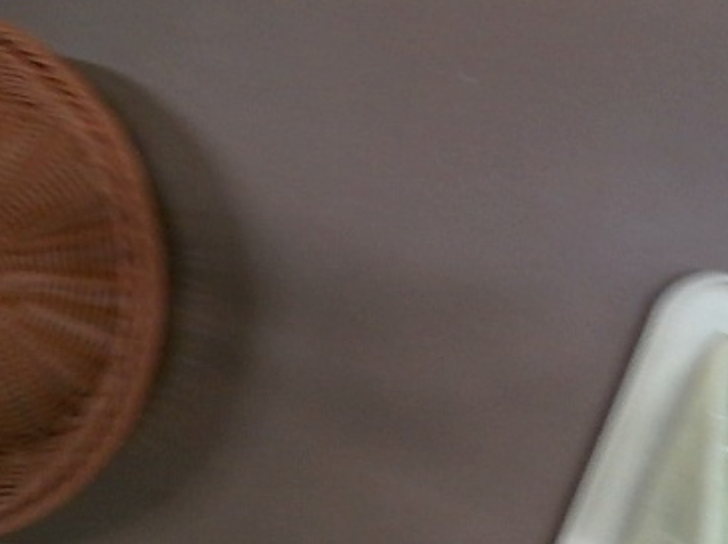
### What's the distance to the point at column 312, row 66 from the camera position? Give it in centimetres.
44.3 centimetres

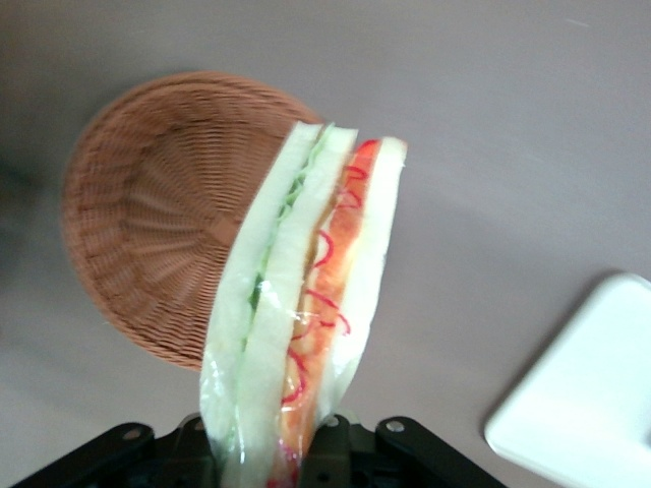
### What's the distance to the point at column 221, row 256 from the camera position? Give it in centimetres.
41.5 centimetres

